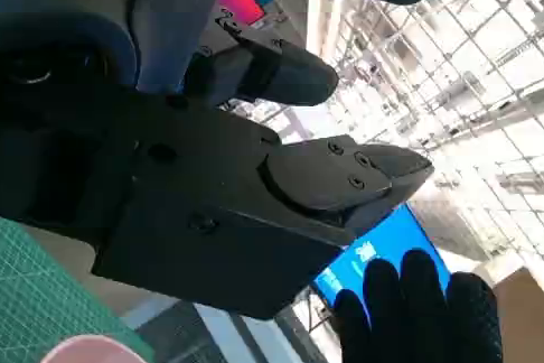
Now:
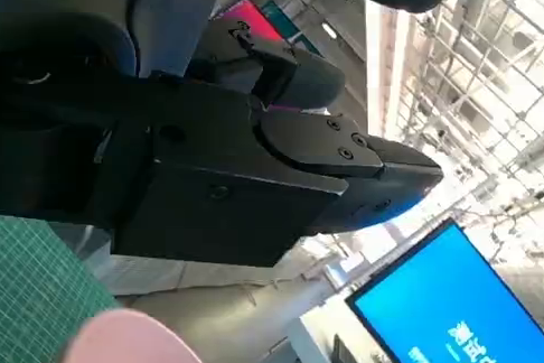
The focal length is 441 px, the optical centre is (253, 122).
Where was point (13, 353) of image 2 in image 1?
out of view
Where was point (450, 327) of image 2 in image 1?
[357, 247]
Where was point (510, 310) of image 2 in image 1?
[411, 232]
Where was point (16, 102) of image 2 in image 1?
on the gripper
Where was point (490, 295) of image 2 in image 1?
[396, 218]
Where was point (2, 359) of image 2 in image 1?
out of view
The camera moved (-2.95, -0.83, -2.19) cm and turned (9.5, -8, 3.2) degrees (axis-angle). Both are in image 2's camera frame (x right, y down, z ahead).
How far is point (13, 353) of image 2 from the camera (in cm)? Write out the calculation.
Same point in image 1: out of view, so can't triangulate
Estimated depth ≈ 30.9 cm
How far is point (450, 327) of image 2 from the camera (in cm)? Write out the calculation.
Same point in image 1: (357, 247)
Lens distortion: small
Corrected for the turn = (357, 247) rotated by (-9.5, 8, -3.2) degrees = (444, 330)
Parallax in x = 444 - 450 = -6 px, too small to triangulate
Estimated depth ≈ 111.9 cm
